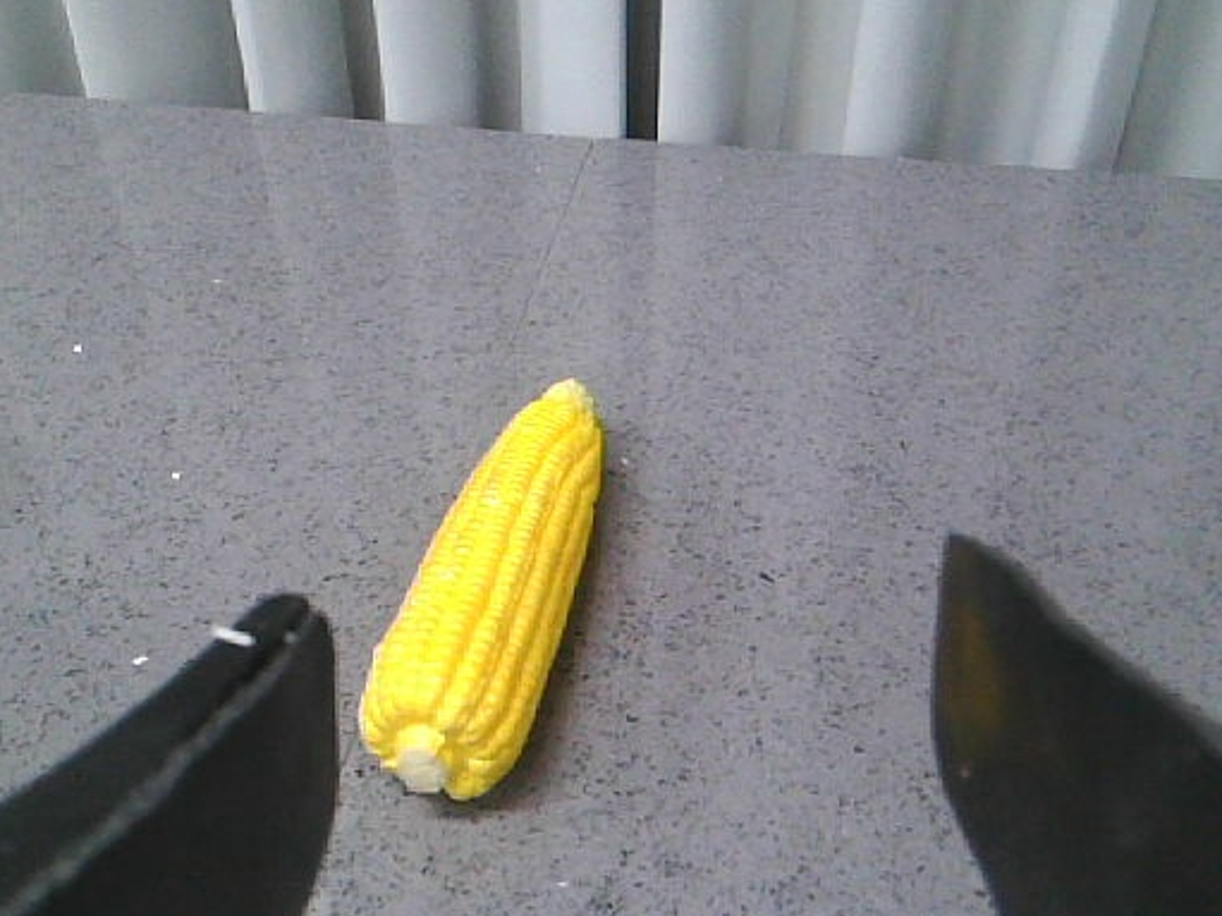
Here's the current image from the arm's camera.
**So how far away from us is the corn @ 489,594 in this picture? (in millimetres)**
351 millimetres.

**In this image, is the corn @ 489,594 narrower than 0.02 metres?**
No.

